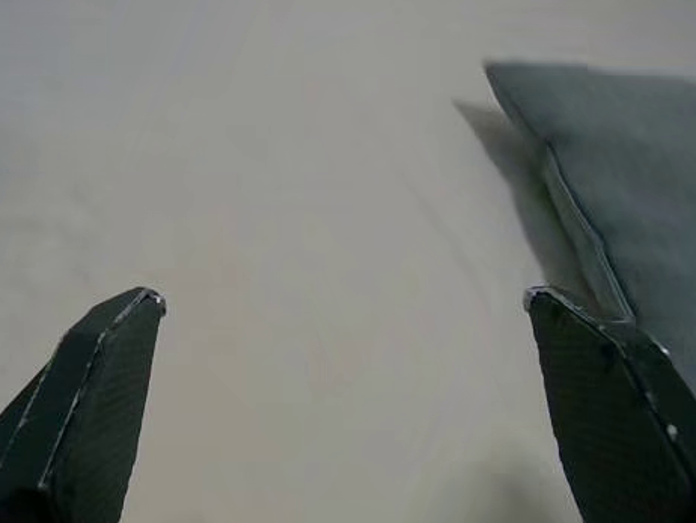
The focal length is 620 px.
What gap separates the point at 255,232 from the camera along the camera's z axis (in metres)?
0.456

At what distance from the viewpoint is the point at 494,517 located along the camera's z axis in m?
0.334

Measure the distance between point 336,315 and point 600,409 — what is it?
326 millimetres

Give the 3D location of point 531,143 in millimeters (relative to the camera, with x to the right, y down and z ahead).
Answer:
(147, -95, 505)

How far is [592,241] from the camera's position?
417 millimetres

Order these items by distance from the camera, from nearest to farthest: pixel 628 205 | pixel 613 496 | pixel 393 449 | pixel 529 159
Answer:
pixel 613 496
pixel 393 449
pixel 628 205
pixel 529 159

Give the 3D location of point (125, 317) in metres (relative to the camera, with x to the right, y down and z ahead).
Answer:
(-0.034, 0.008, 0.090)

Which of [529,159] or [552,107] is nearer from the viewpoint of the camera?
[552,107]

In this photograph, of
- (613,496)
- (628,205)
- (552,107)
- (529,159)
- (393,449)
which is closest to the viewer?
(613,496)

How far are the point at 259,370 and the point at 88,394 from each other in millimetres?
304

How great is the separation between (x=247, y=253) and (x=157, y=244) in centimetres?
6.7

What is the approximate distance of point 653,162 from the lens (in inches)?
16.90

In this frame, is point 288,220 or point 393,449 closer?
point 393,449

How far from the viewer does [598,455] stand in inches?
3.46

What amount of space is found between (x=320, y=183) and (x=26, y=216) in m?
0.231

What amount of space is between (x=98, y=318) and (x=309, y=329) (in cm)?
31.2

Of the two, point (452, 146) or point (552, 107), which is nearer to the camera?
point (552, 107)

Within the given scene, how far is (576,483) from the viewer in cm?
9.5

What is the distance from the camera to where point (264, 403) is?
0.359 meters

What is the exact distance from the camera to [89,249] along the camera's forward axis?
16.99 inches

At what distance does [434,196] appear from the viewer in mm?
511

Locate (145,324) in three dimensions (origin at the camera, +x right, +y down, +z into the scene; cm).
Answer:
(-3.3, 1.0, 9.9)

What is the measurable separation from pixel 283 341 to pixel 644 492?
323 millimetres
